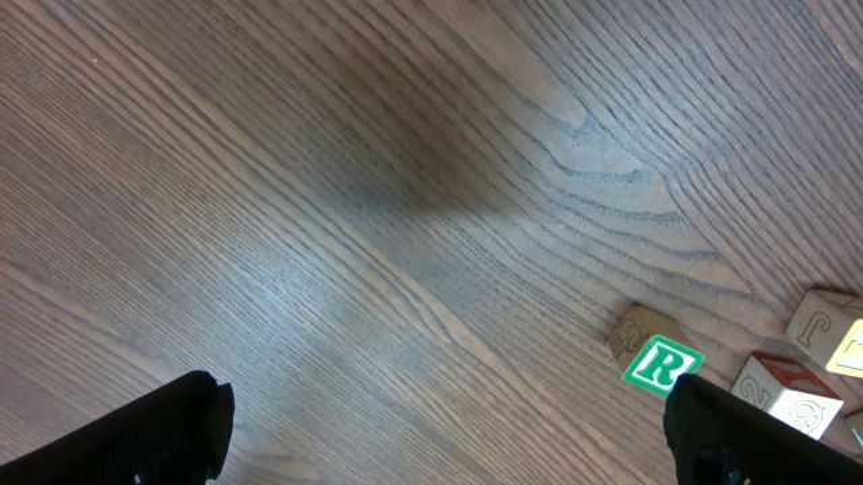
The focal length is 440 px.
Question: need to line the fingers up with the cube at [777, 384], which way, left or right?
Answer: right

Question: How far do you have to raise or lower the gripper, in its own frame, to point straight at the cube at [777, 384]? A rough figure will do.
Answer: down by 9 cm

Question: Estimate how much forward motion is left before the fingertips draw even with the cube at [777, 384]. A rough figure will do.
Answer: 10 cm

